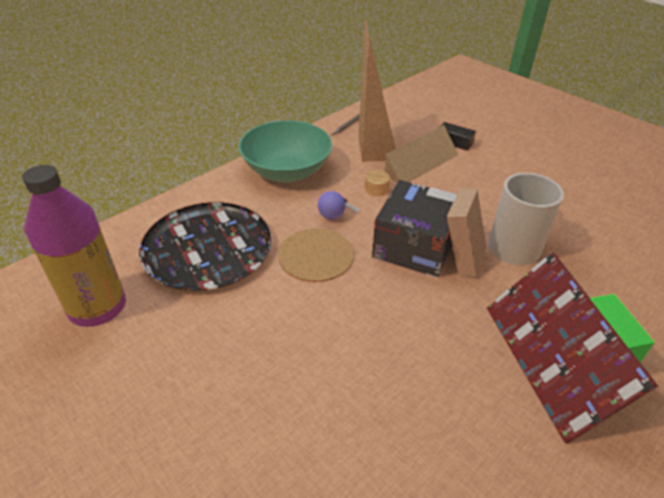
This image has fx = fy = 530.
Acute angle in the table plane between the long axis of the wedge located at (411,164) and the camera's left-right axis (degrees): 41
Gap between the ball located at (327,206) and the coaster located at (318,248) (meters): 0.017
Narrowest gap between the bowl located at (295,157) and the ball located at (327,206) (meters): 0.049
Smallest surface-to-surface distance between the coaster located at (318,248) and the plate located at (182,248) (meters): 0.012
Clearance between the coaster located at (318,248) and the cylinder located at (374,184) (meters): 0.102
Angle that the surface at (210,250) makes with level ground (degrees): 0
